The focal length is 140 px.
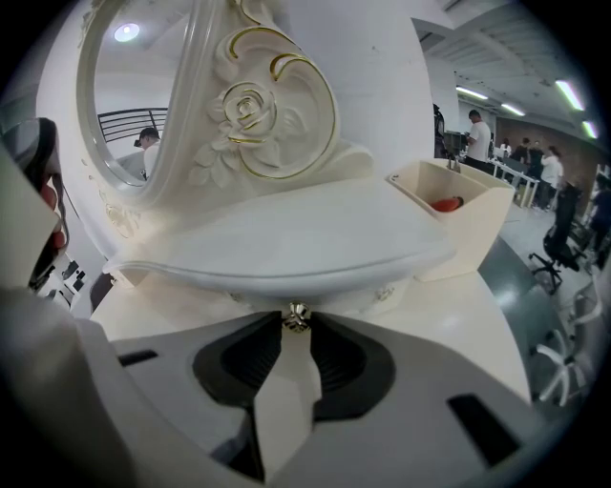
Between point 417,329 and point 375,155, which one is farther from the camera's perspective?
point 375,155

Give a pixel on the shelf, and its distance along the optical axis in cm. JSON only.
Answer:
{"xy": [285, 249], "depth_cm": 8.0}

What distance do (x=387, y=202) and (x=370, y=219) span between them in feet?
0.09

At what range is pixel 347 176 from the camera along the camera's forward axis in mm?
151

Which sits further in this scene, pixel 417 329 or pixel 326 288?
pixel 417 329

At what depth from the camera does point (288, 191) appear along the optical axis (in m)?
0.17

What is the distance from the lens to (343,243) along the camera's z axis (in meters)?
0.07

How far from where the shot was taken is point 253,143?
0.13 m

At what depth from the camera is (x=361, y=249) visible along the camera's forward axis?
0.07 meters

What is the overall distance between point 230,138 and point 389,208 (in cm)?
16.3

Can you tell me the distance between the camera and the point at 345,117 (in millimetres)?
130

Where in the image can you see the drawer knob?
(298,317)

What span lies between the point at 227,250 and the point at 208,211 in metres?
0.15

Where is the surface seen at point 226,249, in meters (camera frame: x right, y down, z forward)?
(-0.054, 0.004, 0.096)

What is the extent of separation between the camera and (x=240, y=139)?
125 mm

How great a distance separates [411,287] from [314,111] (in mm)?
207

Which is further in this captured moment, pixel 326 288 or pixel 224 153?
pixel 224 153

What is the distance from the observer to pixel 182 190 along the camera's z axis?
18.1cm

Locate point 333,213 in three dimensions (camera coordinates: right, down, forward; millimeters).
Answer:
(22, -20, 98)
